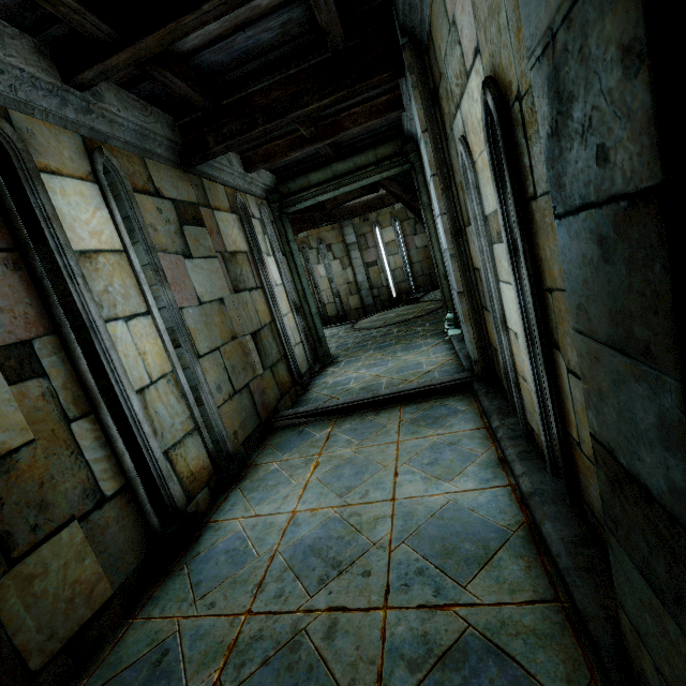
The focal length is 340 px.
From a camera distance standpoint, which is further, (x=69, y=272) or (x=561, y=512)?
(x=69, y=272)

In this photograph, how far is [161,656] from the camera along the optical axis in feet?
7.04

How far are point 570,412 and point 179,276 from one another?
13.1 ft

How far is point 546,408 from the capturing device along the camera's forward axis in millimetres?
2312

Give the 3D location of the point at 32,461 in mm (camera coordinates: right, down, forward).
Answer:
(-2013, 768, 2225)

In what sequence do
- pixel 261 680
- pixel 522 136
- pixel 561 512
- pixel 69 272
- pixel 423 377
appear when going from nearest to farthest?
pixel 522 136 < pixel 261 680 < pixel 561 512 < pixel 69 272 < pixel 423 377

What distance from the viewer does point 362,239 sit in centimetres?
1595

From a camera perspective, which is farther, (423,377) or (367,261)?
(367,261)

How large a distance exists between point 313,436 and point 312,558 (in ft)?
6.71

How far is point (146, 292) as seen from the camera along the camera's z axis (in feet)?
11.2

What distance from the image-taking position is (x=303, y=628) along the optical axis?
205 cm

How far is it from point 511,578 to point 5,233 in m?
3.96

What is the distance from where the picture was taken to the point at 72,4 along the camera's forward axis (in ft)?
7.66

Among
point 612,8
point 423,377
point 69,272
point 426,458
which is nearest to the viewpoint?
point 612,8

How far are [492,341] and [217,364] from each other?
129 inches

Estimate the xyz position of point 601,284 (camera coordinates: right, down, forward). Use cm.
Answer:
(63, -14, 84)

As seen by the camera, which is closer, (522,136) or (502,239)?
(522,136)

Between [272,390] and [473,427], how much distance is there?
10.3 ft

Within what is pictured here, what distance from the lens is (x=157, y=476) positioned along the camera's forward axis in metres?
3.08

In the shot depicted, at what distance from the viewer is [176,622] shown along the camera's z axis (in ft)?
7.74

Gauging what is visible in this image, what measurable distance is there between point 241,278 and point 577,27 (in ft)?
17.0

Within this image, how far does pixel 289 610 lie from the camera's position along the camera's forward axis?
2.19 metres

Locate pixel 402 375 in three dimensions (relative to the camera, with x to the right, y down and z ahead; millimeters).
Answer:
(1015, 558, 5852)
